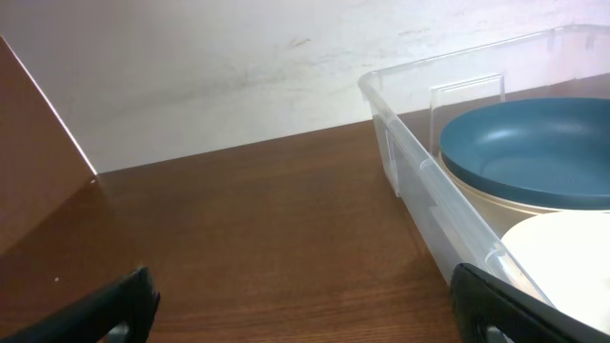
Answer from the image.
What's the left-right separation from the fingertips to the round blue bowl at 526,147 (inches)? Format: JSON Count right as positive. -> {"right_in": 10.2}
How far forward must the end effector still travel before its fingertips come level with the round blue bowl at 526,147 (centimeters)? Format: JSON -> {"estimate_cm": 26.7}
